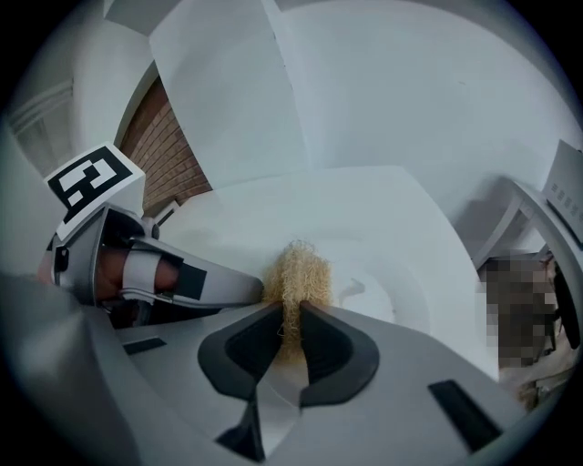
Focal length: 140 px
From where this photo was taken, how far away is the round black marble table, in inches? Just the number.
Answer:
round black marble table not visible
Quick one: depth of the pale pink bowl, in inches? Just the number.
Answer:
not in frame
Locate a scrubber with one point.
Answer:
[296, 272]
